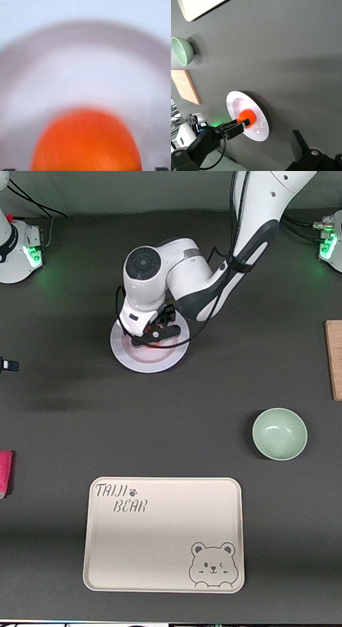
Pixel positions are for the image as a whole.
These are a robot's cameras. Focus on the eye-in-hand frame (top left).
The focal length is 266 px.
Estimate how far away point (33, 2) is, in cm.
15.5
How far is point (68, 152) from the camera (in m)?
0.139
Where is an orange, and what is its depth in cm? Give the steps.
Position in the image: (85, 167)
Opposite edges: (30, 167), (141, 167)
Size in pixels = 141 - 30 = 111 px
Actual size ~ 6.1 cm
Distance from the camera = focal length * actual size / size in pixels = 266 * 6.1 / 111 = 14.6 cm
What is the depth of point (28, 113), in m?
0.180
